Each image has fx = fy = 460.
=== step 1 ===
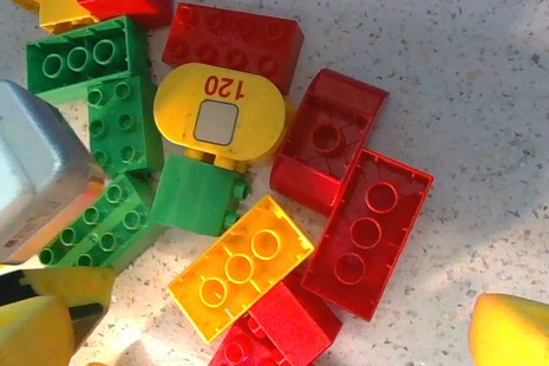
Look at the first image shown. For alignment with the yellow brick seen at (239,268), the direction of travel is left.
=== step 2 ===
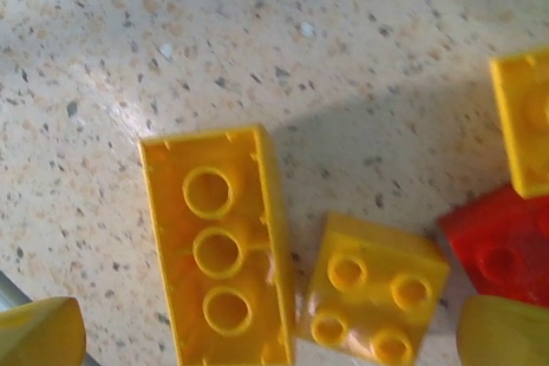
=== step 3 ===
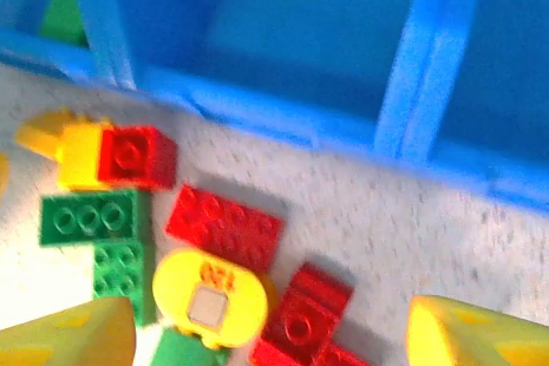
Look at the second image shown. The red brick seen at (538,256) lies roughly 65 millimetres from the fingertips.
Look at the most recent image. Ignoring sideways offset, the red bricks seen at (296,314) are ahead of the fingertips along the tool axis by 108 millimetres.
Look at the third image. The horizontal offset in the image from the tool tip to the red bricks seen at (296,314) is 16 millimetres right.
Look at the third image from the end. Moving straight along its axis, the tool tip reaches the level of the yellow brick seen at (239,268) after 92 millimetres.
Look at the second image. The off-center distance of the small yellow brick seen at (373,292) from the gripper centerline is 26 millimetres right.
